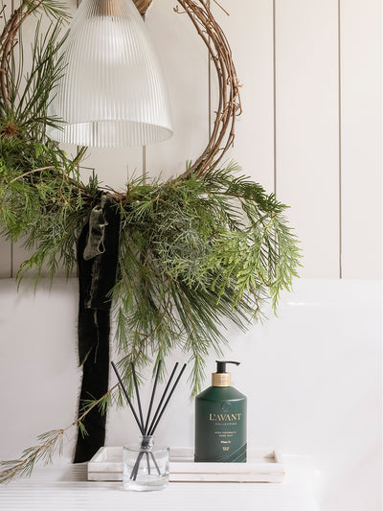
How far does the marble tray lie from the point of view of this shot? Roughly is fine. Tell me briefly. Depth: 155 cm.
How much further from the camera does point (255, 135) appear to be than the clear glass diffuser jar at (146, 466)? Roughly is fine. Tell me briefly. Roughly 31 cm farther from the camera.
What depth would a depth sensor at the camera report for the reed diffuser? Roughly is fine. Answer in a sentence. I'd say 152 cm.
Any idea how far the black velvet ribbon at (95, 316) is from the black diffuser reed at (157, 415)? Roughly is fine. Tell me briefly. Best guess: 21 cm.
How far is the black diffuser reed at (157, 415) from where the picture was taken? Roughly is fine. Answer in a sentence. The black diffuser reed at (157, 415) sits about 169 cm away.
What's the spatial distance between the green soap bottle at (220, 420) and the clear glass diffuser jar at (146, 466)? Roughly is fine. Tell me briefly. roughly 15 cm
Quick one: depth of point (237, 406)? Roughly is fine. Tell me briefly. Estimated at 159 cm.
